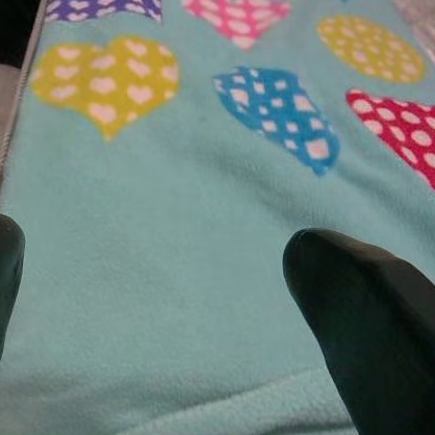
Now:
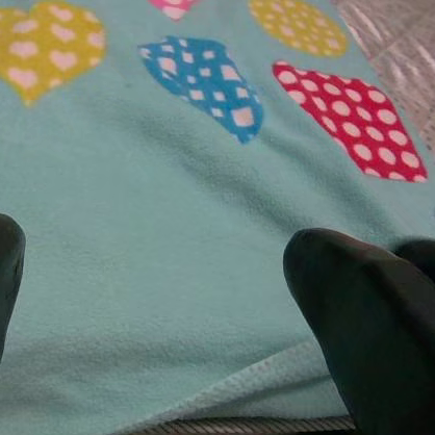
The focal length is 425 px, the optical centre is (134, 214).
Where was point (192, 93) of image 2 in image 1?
[264, 124]
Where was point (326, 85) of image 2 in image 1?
[404, 114]
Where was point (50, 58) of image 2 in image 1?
[127, 93]
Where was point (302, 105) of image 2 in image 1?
[379, 136]
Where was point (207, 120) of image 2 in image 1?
[282, 152]
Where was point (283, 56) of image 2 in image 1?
[357, 84]
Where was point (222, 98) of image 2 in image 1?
[295, 129]
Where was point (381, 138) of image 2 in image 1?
out of view
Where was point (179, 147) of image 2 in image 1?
[255, 181]
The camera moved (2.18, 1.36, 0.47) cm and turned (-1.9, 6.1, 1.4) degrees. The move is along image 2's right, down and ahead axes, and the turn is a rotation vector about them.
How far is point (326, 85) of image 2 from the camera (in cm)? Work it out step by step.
Match in image 1: (404, 114)
Lens distortion: small
With the camera's turn undone = (404, 114) rotated by (1.9, -6.1, -1.4) degrees = (344, 100)
Disparity in x = 344 - 326 = 18 px
Pixels from centre = 344 - 134 = 210 px
Depth = (focal length * move right - pixels from centre * move ahead) / disparity = (425 * 2.18 - 210 * 0.47) / 18 = (926.5 - 98.7) / 18 = 827.8 / 18 = 46.0 cm
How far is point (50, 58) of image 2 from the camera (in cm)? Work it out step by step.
Match in image 1: (127, 93)
Lens distortion: small
With the camera's turn undone = (127, 93) rotated by (1.9, -6.1, -1.4) degrees = (78, 77)
Disparity in x = 78 - 50 = 28 px
Pixels from centre = 78 - 134 = -56 px
Depth = (focal length * move right - pixels from centre * move ahead) / disparity = (425 * 2.18 - (-56) * 0.47) / 28 = (926.5 - (-26.32)) / 28 = 952.82 / 28 = 34.0 cm
